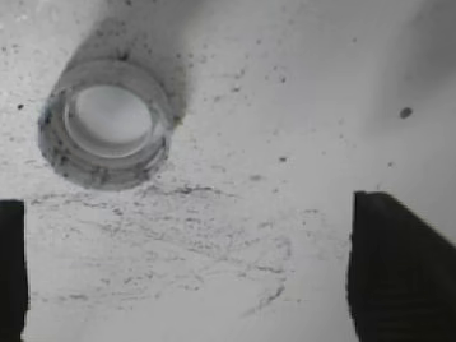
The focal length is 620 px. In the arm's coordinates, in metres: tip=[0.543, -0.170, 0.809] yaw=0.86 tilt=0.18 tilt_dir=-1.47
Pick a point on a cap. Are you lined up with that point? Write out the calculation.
Cap: pixel (107, 125)
Spot straight below the gripper: (205, 148)
Offset right in the image ≈ -0.023 m
Offset up in the image ≈ 0.005 m
Image right, in the arm's axes = (cos(yaw), sin(yaw)) = (cos(0.86), sin(0.86)) = (0.652, 0.758)
Image up, in the arm's axes = (-sin(yaw), cos(yaw)) = (-0.758, 0.652)
Move = offset right × image right + offset up × image up = -0.023 × (0.652, 0.758) + 0.005 × (-0.758, 0.652) = (-0.019, -0.014) m
Goal = tip + move = (0.543, -0.170) + (-0.019, -0.014) = (0.524, -0.184) m
Distance to move = √((-0.019)² + (-0.014)²) = 0.024 m
Lined up (within 0.02 m)? 0.024 ≥ 0.02, so no
